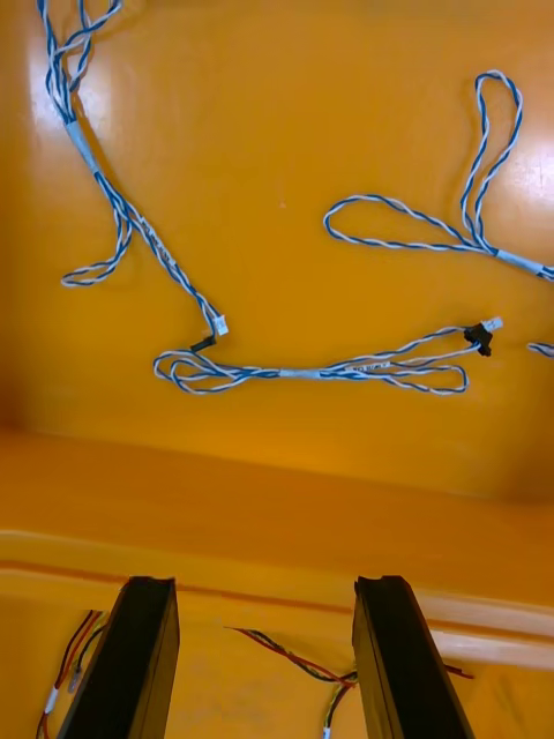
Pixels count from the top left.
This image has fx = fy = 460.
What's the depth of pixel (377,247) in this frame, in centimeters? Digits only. 19.3
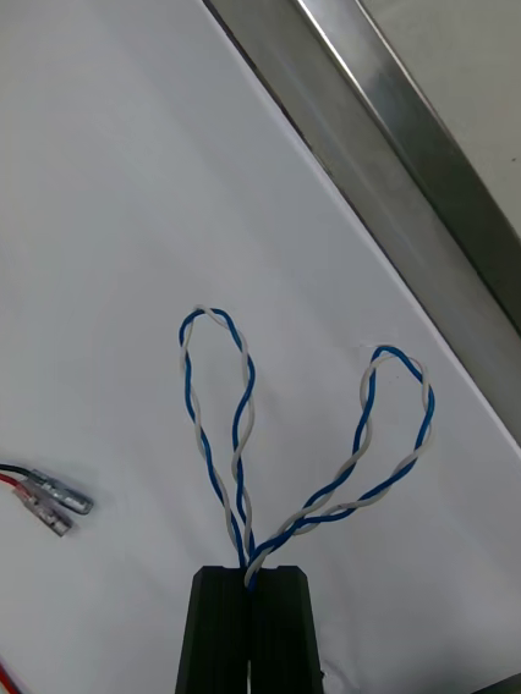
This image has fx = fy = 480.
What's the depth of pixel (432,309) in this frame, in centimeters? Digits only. 13.7
